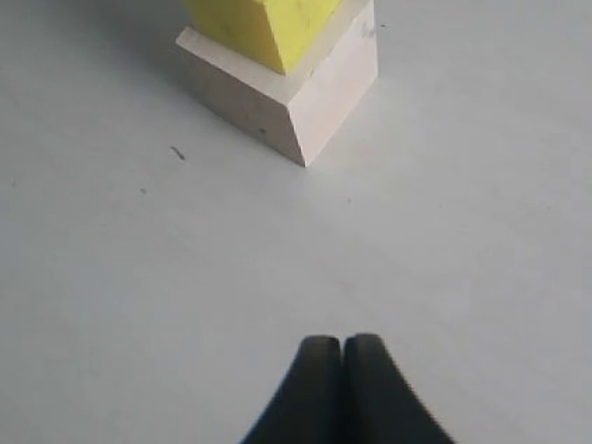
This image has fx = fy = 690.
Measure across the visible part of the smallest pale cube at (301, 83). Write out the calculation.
True size ~ 11.0 cm
Edge pixels: (207, 106), (377, 66)
Size in pixels = sqrt((377 - 207)**2 + (106 - 66)**2) = 175 px
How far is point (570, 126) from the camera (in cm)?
42.2
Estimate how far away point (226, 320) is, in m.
0.40
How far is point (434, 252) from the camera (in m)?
0.40
